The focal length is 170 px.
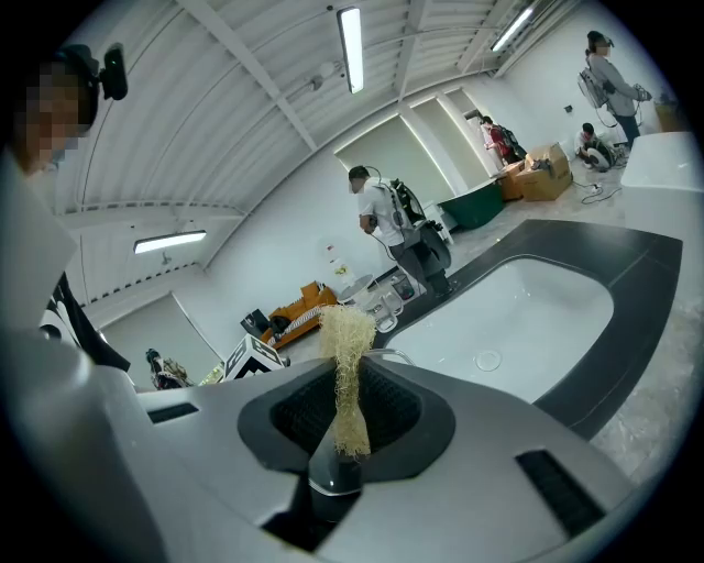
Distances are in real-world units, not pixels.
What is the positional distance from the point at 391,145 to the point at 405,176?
0.66 m

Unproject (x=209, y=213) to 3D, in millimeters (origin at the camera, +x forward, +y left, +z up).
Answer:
(2086, 2269, 1019)

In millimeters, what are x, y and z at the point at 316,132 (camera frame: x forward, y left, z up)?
(2290, 604, 2494)

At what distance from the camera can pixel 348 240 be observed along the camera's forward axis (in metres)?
3.02

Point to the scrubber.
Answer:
(348,374)

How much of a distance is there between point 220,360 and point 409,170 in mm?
5495

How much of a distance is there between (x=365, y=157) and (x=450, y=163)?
1584 mm

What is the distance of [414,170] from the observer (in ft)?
8.79

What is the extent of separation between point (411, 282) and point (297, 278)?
2218 mm

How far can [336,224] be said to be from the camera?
2960 millimetres

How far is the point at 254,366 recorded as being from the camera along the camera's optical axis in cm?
18.2

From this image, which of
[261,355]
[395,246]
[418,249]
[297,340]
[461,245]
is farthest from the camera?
[297,340]

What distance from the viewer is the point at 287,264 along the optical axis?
10.577 feet

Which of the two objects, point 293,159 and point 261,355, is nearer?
point 261,355

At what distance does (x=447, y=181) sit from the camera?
105.40 inches

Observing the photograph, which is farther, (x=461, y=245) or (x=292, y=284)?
(x=292, y=284)

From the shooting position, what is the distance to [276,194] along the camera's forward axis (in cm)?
286.7

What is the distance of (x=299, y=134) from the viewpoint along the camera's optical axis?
2.11 m
